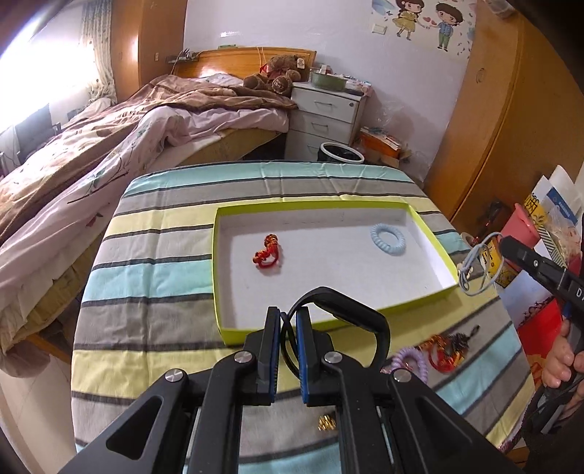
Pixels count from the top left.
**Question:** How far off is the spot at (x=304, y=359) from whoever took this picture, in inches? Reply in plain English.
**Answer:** From the lens, the spot at (x=304, y=359) is about 3.1 inches away.

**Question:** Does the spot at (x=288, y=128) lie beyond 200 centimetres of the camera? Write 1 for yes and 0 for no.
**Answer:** 0

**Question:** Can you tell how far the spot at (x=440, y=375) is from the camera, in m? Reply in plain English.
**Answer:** In camera coordinates, the spot at (x=440, y=375) has a depth of 0.170 metres.

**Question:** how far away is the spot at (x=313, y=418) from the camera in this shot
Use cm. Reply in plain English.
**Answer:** In camera coordinates, the spot at (x=313, y=418) has a depth of 14.5 centimetres.

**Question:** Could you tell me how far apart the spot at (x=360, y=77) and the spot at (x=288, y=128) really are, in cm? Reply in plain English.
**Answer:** Going straight from the spot at (x=360, y=77) to the spot at (x=288, y=128) covers 72.1 centimetres.

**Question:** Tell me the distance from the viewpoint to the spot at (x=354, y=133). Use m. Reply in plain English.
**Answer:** In this image, the depth of the spot at (x=354, y=133) is roughly 1.203 metres.

